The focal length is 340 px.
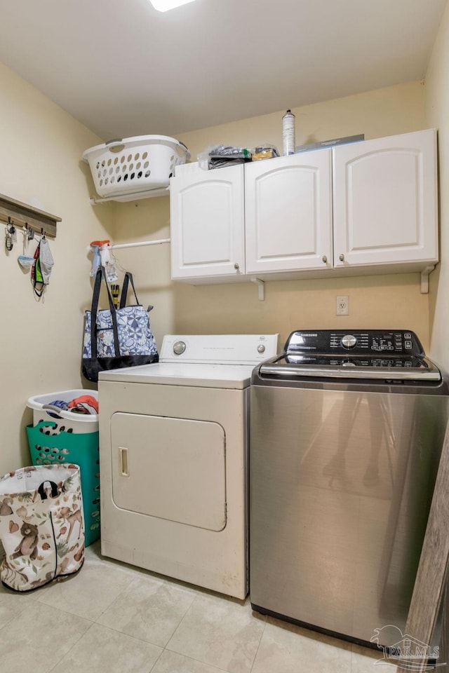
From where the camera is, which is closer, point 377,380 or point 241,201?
point 377,380

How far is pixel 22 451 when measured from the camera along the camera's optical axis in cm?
184

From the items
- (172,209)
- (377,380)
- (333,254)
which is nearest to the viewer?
(377,380)

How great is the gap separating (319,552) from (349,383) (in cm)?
64

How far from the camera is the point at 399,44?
161cm

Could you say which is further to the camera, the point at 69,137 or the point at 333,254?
the point at 69,137

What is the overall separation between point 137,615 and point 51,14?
8.38 feet

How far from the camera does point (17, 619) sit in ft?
4.37

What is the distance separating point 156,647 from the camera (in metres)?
1.22

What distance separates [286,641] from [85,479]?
3.74ft

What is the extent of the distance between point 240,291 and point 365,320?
0.78 meters

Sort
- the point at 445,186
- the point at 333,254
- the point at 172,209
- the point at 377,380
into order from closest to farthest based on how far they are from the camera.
the point at 377,380 < the point at 445,186 < the point at 333,254 < the point at 172,209

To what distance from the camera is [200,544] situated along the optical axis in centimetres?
146

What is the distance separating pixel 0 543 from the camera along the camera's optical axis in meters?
1.65

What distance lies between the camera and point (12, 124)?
1.79 m

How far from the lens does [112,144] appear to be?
2045mm

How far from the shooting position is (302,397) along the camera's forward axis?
1241mm

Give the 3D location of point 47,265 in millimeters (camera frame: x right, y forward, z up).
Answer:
(-1021, 1945, 411)

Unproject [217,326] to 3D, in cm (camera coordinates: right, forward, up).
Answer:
(-4, 226, 7)

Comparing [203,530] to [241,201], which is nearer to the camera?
[203,530]

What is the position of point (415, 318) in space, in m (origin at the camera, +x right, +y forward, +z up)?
(1.04, 1.84, 0.10)

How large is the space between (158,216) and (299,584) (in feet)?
7.50

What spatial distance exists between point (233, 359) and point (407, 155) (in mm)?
1306
